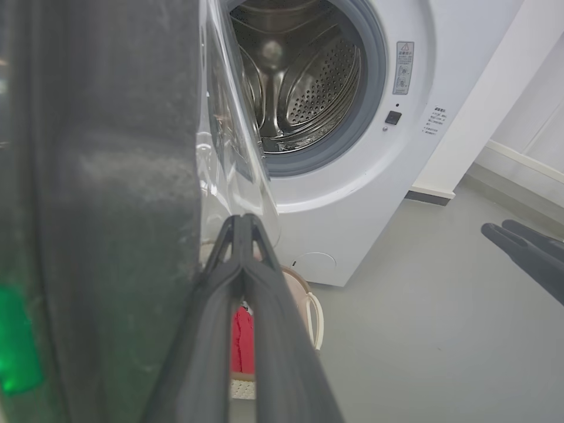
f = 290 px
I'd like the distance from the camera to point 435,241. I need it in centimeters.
115 centimeters
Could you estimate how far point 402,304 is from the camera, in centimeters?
85 centimeters
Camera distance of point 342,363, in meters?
0.66 meters
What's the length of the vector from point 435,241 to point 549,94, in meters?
1.00 meters
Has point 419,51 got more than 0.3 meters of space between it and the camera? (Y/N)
Y
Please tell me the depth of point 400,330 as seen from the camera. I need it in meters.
0.78 meters
